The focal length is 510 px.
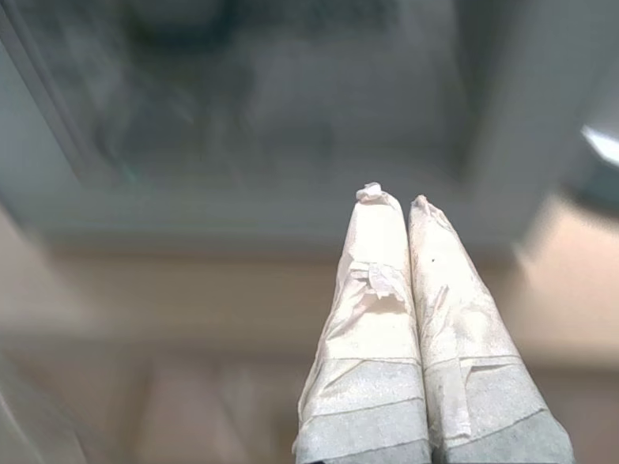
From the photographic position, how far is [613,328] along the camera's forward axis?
353mm

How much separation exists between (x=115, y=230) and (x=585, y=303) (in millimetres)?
359

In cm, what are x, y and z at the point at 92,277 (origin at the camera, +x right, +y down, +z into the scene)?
(-15.7, 3.4, 39.1)

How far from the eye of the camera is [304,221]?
382 millimetres

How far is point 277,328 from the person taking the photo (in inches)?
14.34

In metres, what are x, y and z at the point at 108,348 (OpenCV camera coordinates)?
(-0.137, 0.080, 0.366)

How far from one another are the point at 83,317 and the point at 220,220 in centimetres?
11.6

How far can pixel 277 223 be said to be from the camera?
0.39m

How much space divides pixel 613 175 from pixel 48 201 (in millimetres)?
432

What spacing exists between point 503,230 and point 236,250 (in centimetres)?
20.3

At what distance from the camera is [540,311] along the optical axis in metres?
0.36

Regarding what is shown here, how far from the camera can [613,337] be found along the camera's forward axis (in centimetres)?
34.9

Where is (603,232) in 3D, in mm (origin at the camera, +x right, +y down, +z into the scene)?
(243, 0, 403)

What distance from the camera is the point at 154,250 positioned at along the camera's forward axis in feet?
1.32

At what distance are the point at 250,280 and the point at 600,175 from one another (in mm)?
294

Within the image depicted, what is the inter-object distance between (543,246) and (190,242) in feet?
0.91

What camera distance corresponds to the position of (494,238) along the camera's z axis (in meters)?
0.39

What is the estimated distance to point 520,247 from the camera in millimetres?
392
